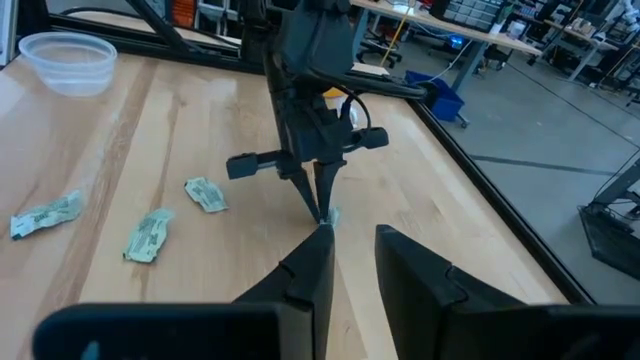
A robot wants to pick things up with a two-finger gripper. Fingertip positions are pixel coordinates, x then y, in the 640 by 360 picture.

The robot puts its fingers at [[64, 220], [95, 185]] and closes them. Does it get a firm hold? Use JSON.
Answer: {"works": false, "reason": "finger_hits_object"}

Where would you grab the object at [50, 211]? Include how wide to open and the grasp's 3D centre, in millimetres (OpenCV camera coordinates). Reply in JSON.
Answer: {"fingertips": [[40, 204], [61, 233]], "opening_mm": 46, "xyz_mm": [-256, 34, 301]}

